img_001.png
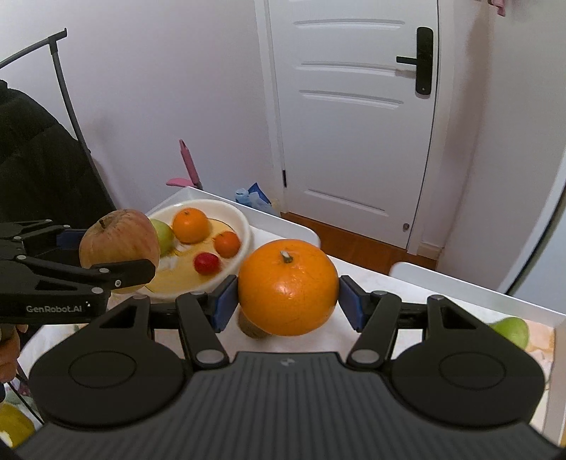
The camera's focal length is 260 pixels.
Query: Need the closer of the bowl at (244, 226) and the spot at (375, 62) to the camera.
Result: the bowl at (244, 226)
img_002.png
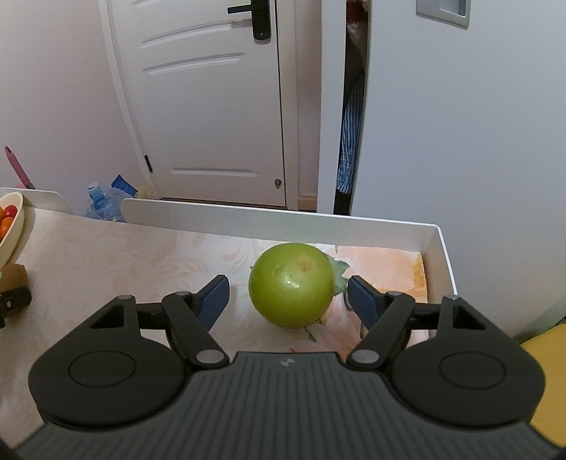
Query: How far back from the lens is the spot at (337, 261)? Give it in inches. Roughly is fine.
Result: 8 inches
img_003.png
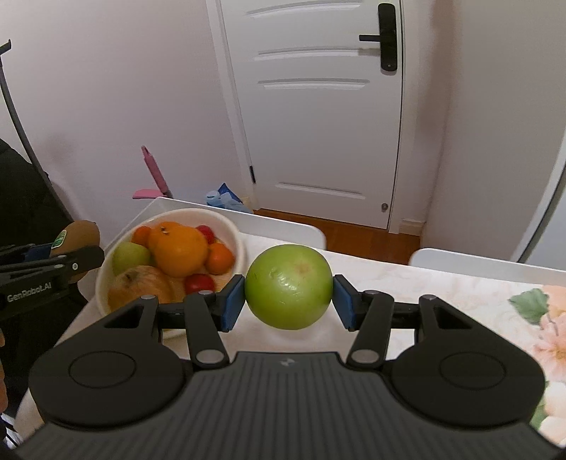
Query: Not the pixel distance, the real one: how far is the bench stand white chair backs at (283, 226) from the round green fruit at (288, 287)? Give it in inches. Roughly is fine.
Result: 8 inches
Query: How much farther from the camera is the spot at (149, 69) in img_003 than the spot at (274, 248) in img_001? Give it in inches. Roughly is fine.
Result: 24 inches
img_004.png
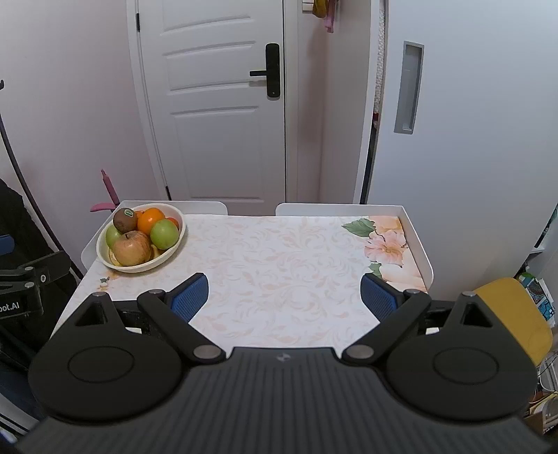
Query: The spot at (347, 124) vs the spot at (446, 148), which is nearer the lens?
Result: the spot at (446, 148)
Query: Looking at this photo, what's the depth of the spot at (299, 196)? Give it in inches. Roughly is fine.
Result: 62 inches
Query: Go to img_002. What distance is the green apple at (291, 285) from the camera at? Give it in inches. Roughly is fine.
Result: 6 inches
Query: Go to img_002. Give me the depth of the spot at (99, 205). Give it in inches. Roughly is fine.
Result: 32 inches
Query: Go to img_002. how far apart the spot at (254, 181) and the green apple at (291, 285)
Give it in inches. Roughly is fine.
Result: 47 inches
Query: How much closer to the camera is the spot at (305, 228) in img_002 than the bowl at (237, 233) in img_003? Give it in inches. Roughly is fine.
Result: 5 inches
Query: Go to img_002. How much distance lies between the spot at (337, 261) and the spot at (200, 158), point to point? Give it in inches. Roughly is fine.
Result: 47 inches
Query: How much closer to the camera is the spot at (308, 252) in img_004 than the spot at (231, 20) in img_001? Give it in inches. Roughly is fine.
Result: 17 inches
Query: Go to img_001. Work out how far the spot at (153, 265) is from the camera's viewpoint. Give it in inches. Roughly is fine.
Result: 7 inches
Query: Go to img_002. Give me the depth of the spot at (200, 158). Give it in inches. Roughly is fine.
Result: 49 inches
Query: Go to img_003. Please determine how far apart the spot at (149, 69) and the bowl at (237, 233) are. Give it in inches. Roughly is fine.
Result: 33 inches
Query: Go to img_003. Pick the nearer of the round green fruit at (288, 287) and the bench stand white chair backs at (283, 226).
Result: the round green fruit
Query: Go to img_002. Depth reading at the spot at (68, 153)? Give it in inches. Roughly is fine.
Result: 32 inches
